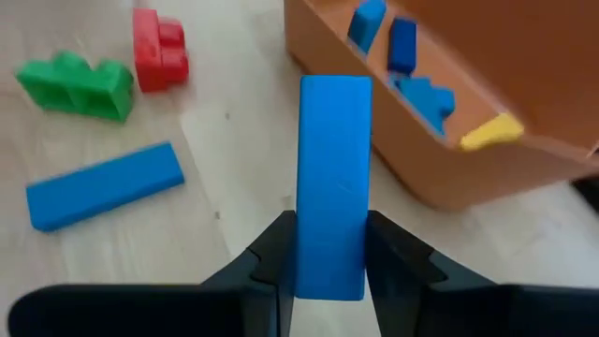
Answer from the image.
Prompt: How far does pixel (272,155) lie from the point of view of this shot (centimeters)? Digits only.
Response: 24.1

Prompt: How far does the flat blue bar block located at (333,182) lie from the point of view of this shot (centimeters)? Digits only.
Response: 10.1

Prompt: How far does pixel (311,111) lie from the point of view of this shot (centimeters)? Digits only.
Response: 10.3

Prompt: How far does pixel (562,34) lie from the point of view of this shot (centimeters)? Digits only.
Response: 24.5

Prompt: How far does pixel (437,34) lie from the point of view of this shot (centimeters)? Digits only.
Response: 32.4

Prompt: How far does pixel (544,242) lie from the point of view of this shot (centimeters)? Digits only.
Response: 24.4

